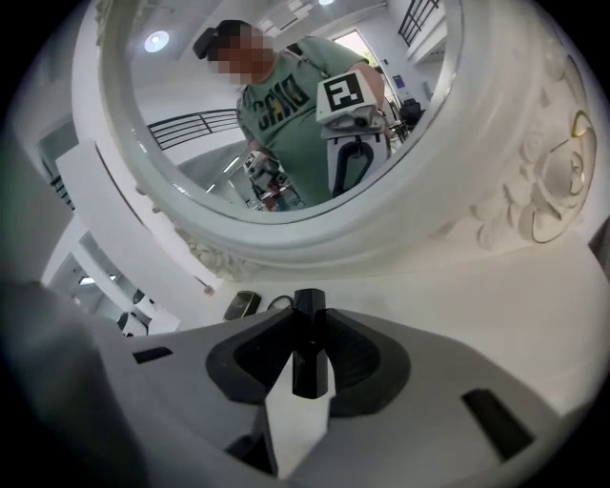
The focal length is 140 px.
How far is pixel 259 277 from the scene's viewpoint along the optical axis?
0.269m

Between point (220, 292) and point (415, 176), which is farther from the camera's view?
point (220, 292)

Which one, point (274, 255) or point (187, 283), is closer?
point (274, 255)

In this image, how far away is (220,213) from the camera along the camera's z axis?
19.9 cm

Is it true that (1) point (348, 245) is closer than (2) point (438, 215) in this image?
No

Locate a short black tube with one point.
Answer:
(307,345)

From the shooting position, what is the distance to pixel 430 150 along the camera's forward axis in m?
0.068

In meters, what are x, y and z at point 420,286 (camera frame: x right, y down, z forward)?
(0.122, 0.050, 0.127)

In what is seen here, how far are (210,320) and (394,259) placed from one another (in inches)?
15.05

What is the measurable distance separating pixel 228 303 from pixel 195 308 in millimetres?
628

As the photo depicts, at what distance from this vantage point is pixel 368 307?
14.6cm

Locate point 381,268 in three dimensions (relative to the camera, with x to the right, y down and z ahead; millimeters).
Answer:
(85, 32, 152)

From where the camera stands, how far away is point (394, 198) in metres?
0.086

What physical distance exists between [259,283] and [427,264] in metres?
0.281

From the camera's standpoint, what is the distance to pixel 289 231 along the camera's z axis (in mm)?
155

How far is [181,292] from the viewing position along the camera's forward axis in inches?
23.88

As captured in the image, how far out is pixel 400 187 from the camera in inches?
3.25
